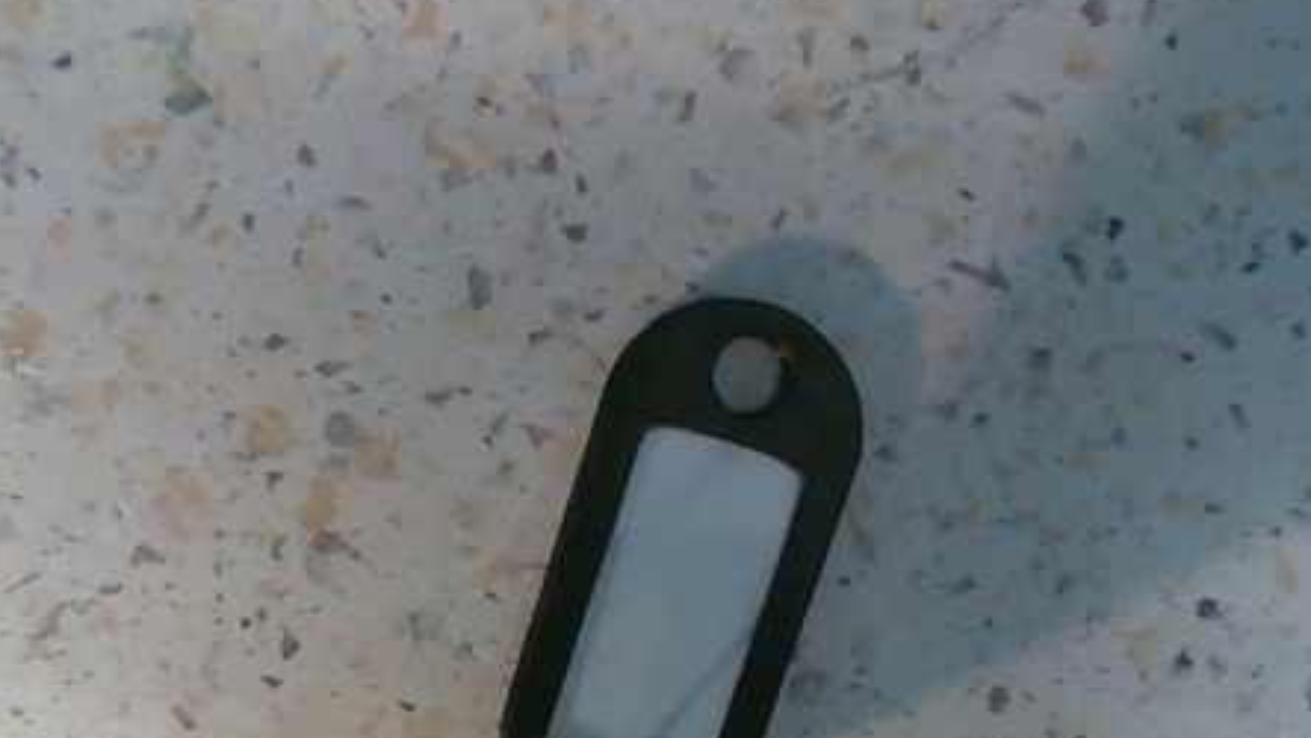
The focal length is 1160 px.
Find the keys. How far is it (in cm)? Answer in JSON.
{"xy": [665, 603], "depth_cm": 9.9}
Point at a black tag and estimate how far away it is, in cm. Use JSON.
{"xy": [689, 500], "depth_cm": 9.7}
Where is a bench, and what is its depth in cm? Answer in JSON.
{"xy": [93, 237], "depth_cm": 8.9}
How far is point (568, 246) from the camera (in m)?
0.093
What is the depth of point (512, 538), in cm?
9.7
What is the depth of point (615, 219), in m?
0.093
